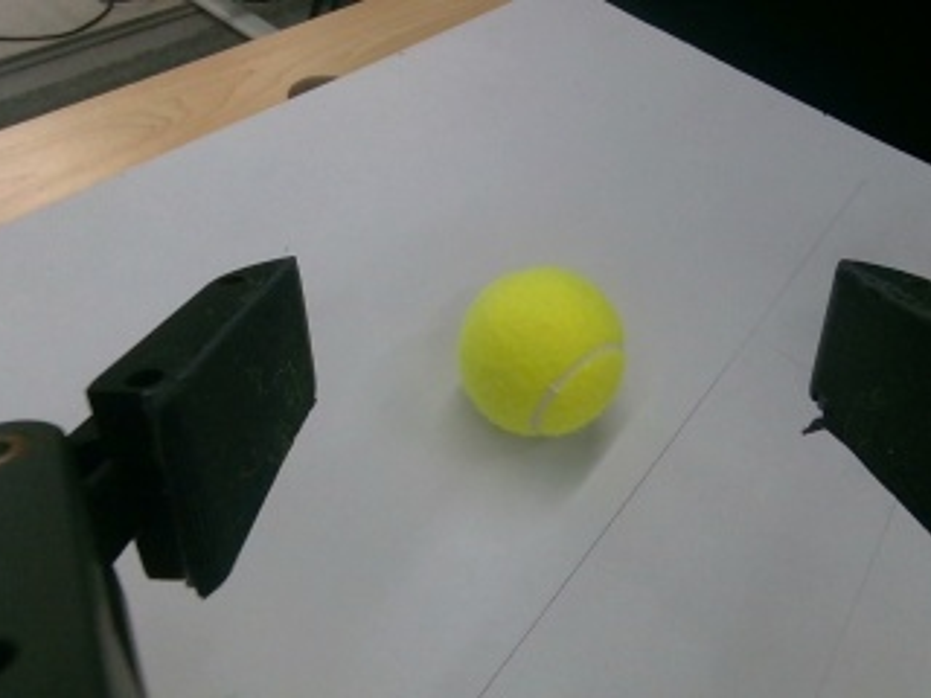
Prompt: How wide must the gripper open to fit around the tennis ball? Tell me briefly.
Response: Just about 0.062 metres.

Prompt: depth of the tennis ball
Tell me briefly.
Response: Somewhere near 0.219 metres.

